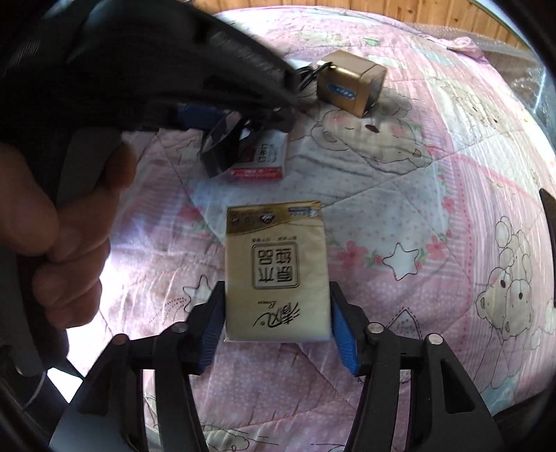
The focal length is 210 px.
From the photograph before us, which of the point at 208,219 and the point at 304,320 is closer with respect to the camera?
the point at 304,320

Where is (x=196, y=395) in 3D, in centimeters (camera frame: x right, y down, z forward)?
(-5.2, 10.9, 10.3)

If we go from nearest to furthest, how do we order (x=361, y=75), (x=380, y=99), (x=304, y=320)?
(x=304, y=320) → (x=361, y=75) → (x=380, y=99)

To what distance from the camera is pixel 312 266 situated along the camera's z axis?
0.337 feet

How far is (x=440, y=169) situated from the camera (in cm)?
14.1

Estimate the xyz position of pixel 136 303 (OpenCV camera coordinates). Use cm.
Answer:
(-10.2, 5.3, 12.7)

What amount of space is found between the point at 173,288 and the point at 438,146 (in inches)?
10.09

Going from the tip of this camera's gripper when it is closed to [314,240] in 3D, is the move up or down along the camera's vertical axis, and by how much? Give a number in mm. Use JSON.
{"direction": "up", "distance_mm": 31}

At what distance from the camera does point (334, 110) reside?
173 millimetres

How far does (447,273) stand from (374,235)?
0.065 metres

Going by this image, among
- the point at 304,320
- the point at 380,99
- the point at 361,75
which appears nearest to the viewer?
the point at 304,320

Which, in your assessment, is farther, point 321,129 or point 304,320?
point 321,129

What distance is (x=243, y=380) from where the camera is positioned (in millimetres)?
106

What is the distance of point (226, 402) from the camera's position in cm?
10.1

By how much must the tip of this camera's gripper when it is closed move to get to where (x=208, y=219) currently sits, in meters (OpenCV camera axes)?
(-0.048, -0.044, 0.017)

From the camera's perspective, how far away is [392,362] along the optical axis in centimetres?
5.4

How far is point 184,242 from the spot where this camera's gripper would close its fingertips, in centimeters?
7.2

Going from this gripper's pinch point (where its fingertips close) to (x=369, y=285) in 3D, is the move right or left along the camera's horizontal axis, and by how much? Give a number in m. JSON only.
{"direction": "right", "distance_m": 0.056}

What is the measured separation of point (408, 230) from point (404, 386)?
107mm

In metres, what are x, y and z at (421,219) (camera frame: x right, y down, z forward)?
(0.106, -0.008, 0.129)

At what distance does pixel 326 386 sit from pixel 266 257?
8.7cm

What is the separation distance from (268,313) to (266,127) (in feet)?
0.428

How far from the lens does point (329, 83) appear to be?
153 millimetres

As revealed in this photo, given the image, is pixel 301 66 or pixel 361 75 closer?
pixel 361 75

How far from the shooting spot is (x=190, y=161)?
168mm

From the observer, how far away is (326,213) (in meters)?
0.138

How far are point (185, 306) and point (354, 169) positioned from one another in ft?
0.502
